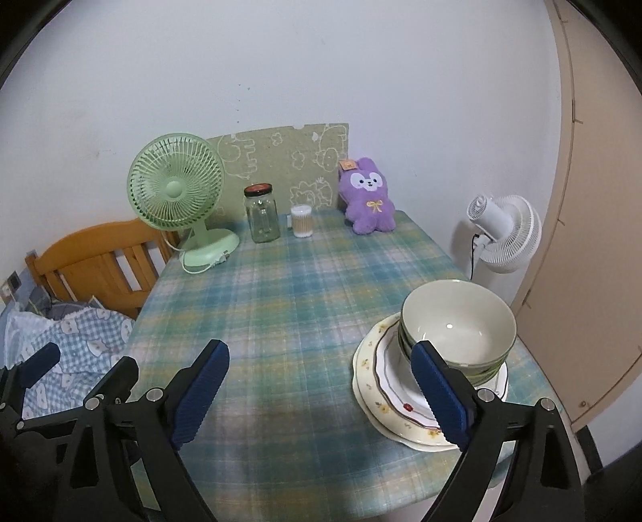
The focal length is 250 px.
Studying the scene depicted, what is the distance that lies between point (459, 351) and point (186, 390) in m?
0.25

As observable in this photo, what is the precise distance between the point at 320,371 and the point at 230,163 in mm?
583

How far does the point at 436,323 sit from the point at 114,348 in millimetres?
944

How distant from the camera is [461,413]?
6.2 centimetres

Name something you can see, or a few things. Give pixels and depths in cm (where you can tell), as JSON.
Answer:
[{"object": "green fan", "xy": [177, 189], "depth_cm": 40.0}, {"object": "cotton swab tub", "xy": [301, 221], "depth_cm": 60.2}, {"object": "door", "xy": [582, 241]}, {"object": "purple plush", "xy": [369, 197], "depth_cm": 59.9}, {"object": "glass jar", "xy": [263, 215]}, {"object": "white fan", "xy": [506, 233], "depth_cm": 62.6}]

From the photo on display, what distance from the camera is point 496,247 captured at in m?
0.67

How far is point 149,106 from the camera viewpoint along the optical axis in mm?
446

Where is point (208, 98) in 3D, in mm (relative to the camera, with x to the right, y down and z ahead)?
(-295, -469, 484)

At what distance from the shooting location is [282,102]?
0.53 m

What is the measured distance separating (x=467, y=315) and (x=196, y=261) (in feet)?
1.86

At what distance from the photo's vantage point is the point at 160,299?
0.46 metres

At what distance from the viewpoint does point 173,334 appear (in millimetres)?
379

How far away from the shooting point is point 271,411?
0.27 meters

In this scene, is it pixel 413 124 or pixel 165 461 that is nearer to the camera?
pixel 165 461

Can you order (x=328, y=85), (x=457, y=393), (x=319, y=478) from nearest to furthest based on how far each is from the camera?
(x=457, y=393), (x=319, y=478), (x=328, y=85)

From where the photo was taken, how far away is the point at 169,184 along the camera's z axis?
0.39 meters

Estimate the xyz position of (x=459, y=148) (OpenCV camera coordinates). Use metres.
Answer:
(0.471, -0.427, 0.654)

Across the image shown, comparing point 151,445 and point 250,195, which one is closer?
point 151,445
